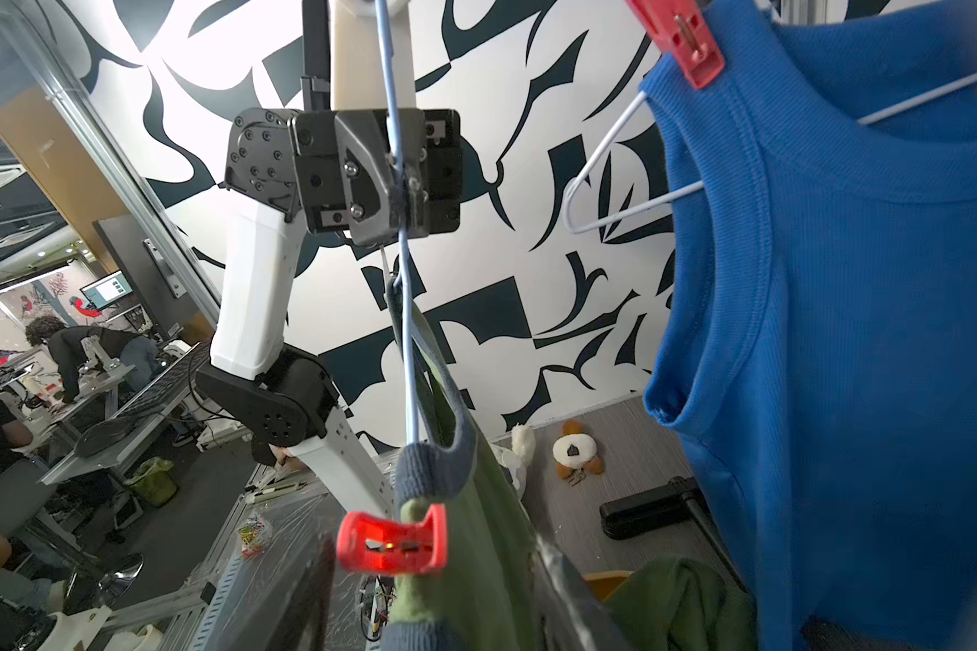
The displacement from the fingertips to the red clothespin seen at (693, 34) in the end-effector frame is 0.100 metres to the right, 0.122 metres up and 0.124 metres forward.
